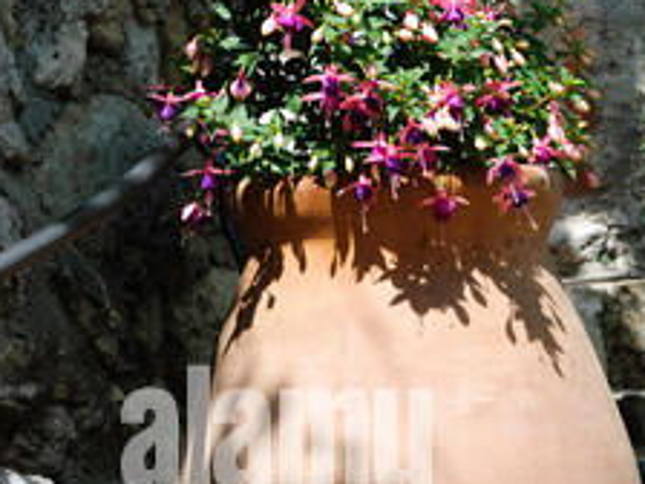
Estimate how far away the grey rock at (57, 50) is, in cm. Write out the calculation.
Edge pixels: (61, 21), (61, 91)
True size ~ 11.2 cm
Apparent size = 91 - 21 = 70 px
Focal length ~ 1670 px
Depth = focal length * true size / apparent size = 1670 * 11.2 / 70 = 267.2 cm
